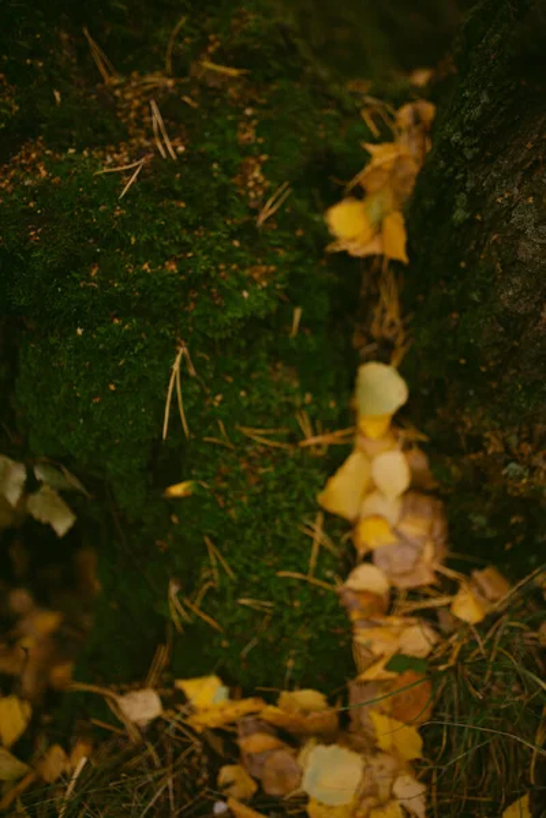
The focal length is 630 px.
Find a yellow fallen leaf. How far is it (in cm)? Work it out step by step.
Pixel: (224, 713)
Edges: (187, 723), (264, 702)
Size in the image = √((264 - 187)² + (723 - 702)²) = 80 px
Actual size ≈ 4.8 cm
Distance from the camera = focal length × actual size / size in the image = 630 × 4.8 / 80 = 37.8 cm
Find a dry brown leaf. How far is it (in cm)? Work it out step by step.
Pixel: (302, 721)
Edges: (260, 715), (337, 725)
Size in the image = √((337 - 260)² + (725 - 715)²) = 78 px
Actual size ≈ 4.6 cm
Distance from the camera = focal length × actual size / size in the image = 630 × 4.6 / 78 = 37.2 cm
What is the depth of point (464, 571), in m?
0.397
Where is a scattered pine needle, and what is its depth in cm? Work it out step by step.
Pixel: (161, 132)
Edges: (150, 100), (175, 161)
Size in the image = √((175 - 150)² + (161 - 100)²) = 66 px
Actual size ≈ 3.7 cm
Distance from the camera = focal length × actual size / size in the image = 630 × 3.7 / 66 = 35.3 cm
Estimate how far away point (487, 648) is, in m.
0.371
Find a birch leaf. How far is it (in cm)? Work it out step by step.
Pixel: (51, 510)
Edges: (32, 494), (70, 528)
Size in the image = √((70 - 32)² + (528 - 494)²) = 51 px
Actual size ≈ 3.1 cm
Distance from the camera = focal length × actual size / size in the image = 630 × 3.1 / 51 = 38.3 cm
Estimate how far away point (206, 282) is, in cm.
34.4
